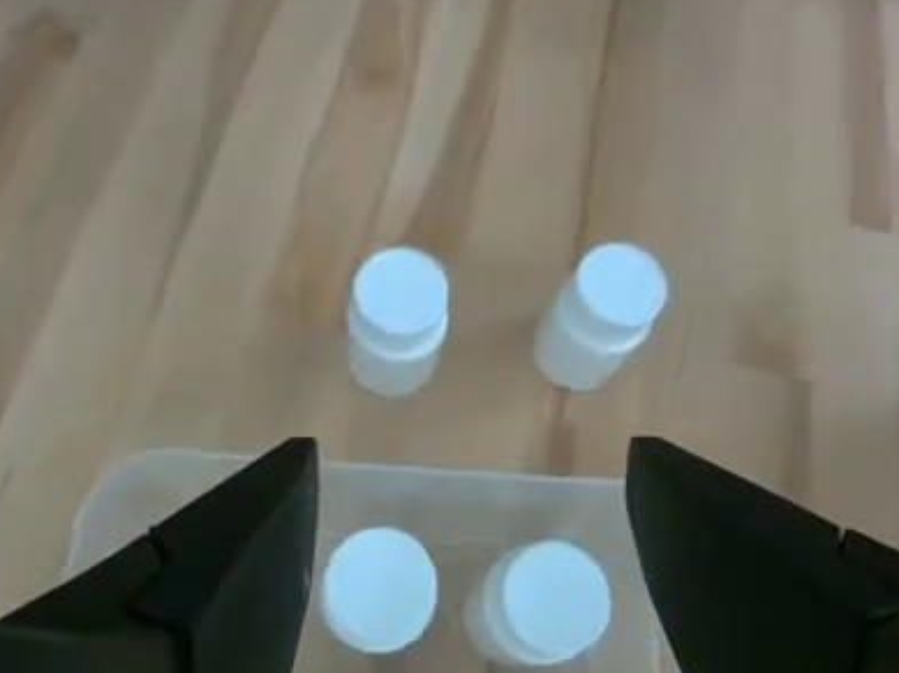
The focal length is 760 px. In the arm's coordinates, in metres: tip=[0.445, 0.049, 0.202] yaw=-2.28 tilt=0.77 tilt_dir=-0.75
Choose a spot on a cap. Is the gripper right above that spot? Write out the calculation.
Cap: at (380, 588)
Spot straight below the gripper: (434, 587)
Offset right in the picture ≈ -0.017 m
Offset up in the picture ≈ 0.000 m
Picture right, in the arm's axes = (cos(yaw), sin(yaw)) = (cos(-2.28), sin(-2.28)) = (-0.651, -0.759)
Picture up, in the arm's axes = (-sin(yaw), cos(yaw)) = (0.759, -0.651)
Move = offset right × picture right + offset up × picture up = -0.017 × (-0.651, -0.759) + 0.000 × (0.759, -0.651) = (0.011, 0.013) m
New position = tip + move = (0.445, 0.049) + (0.011, 0.013) = (0.456, 0.062) m
Distance to move = √(0.011² + 0.013²) = 0.017 m
Lined up (within 0.02 m)? 0.017 < 0.02, so yes
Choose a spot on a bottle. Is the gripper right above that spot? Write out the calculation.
Bottle: at (595, 329)
Spot straight below the gripper: (434, 587)
Offset right in the picture ≈ 0.065 m
Offset up in the picture ≈ 0.099 m
Picture right, in the arm's axes = (cos(yaw), sin(yaw)) = (cos(-2.28), sin(-2.28)) = (-0.651, -0.759)
Picture up, in the arm's axes = (-sin(yaw), cos(yaw)) = (0.759, -0.651)
Move = offset right × picture right + offset up × picture up = 0.065 × (-0.651, -0.759) + 0.099 × (0.759, -0.651) = (0.033, -0.114) m
New position = tip + move = (0.445, 0.049) + (0.033, -0.114) = (0.478, -0.065) m
Distance to move = √(0.033² + (-0.114)²) = 0.119 m
Lined up (within 0.02 m)? 0.119 ≥ 0.02, so no
